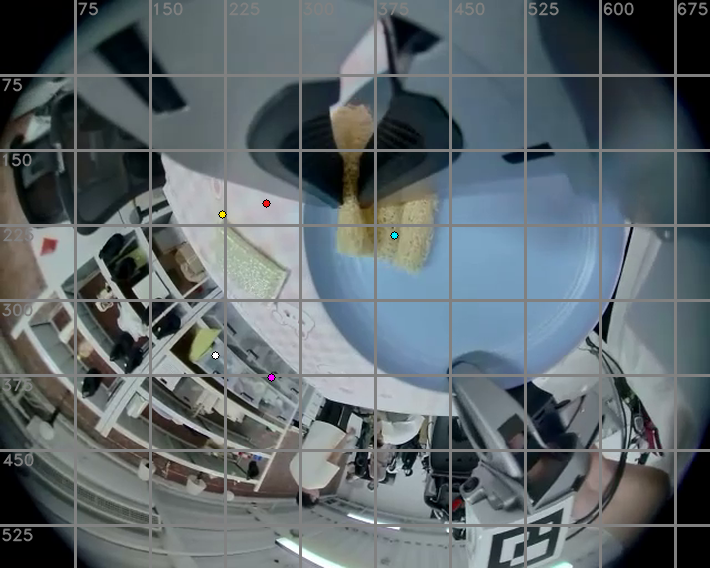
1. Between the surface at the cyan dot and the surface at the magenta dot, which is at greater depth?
The surface at the magenta dot.
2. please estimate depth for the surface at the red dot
Roughly 6.3 inches from the viewpoint.
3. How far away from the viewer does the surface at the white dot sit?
About 51.2 inches.
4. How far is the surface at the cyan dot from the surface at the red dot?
Approximately 5.6 inches.
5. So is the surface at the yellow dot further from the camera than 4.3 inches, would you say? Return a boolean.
True
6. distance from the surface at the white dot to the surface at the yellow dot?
Best guess: 68.6 inches.
